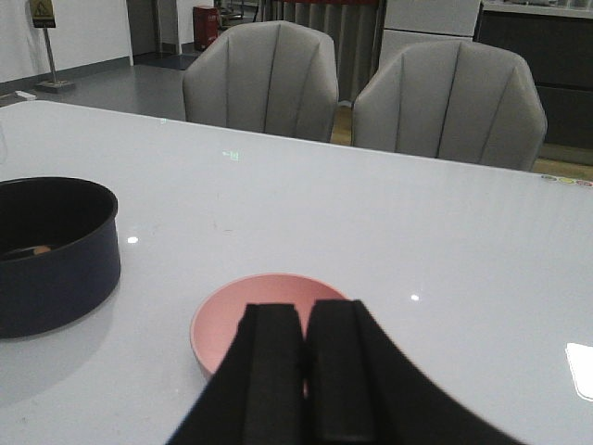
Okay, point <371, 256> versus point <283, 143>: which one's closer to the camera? point <371, 256>
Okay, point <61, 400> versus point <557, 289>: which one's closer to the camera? point <61, 400>
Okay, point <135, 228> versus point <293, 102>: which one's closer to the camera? point <135, 228>
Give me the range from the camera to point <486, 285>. 517 mm
